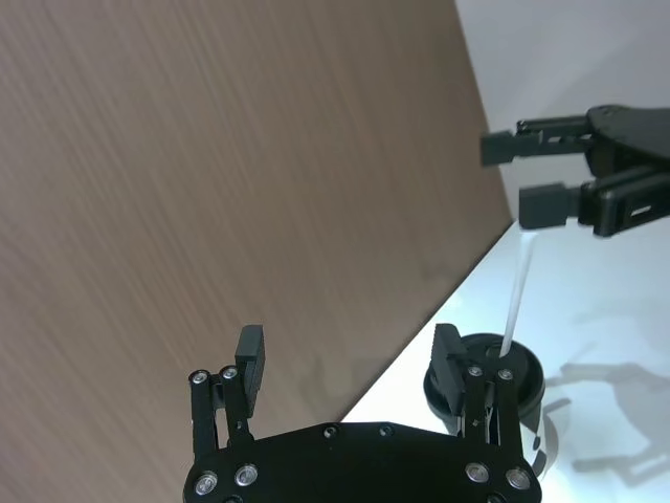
Of pixel (140, 99) and pixel (446, 335), the one sitting further away is pixel (140, 99).
Along the camera's viewing axis, pixel (561, 224) is 179 millimeters out.
Pixel (561, 224) lies at a distance from pixel (140, 99) of about 317 millimeters.
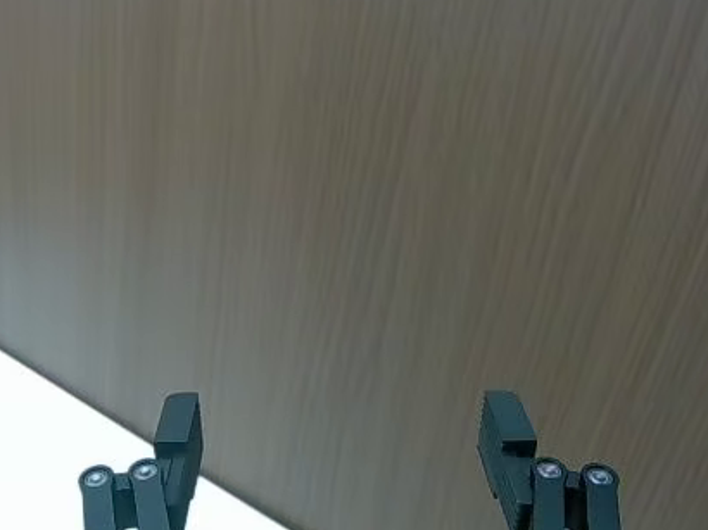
Of pixel (638, 195) and pixel (135, 18), the one sitting further away is pixel (135, 18).
Along the camera's viewing axis, pixel (49, 183) is 513 millimeters out.
Pixel (135, 18) lies at a distance from pixel (638, 195) of about 318 millimeters.
